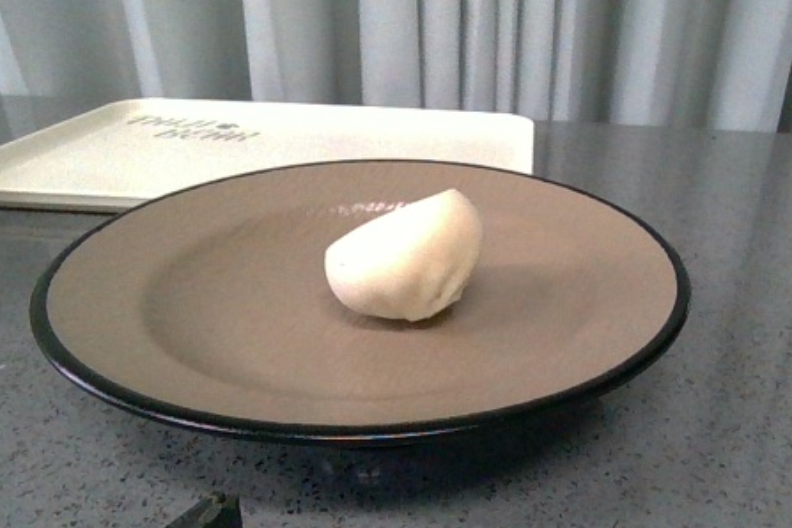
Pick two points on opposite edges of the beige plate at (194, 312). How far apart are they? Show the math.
True span ≈ 20.5 cm
Opposite edges: (32, 302), (686, 302)
Apparent span = 686 − 32 = 654 px
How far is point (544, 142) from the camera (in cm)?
60.6
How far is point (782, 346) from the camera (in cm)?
30.3
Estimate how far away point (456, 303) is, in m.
0.293
